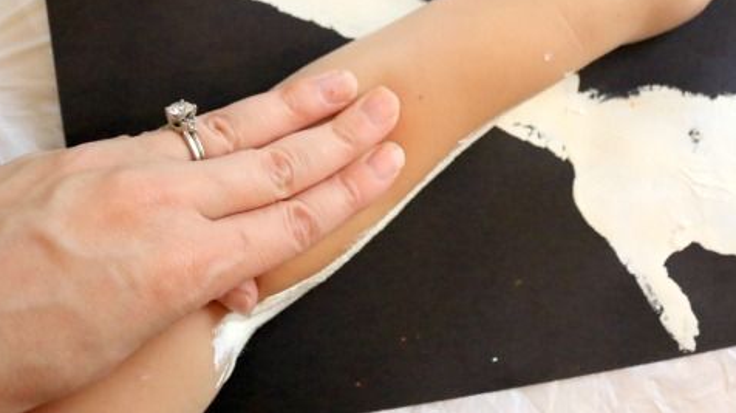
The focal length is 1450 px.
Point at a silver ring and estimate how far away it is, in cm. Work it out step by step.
Position in the image: (186, 126)
Edge pixels: (175, 102), (201, 158)
Span in pixels = √((201 − 175)² + (158 − 102)²) = 62 px
Real span ≈ 2.0 cm
Depth = focal length × real span / span in pixels = 1450 × 2.0 / 62 = 46.8 cm
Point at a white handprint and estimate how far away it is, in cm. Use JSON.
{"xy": [619, 139], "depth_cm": 52.5}
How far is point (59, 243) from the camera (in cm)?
43.2
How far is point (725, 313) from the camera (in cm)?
51.0
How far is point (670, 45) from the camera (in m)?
0.540
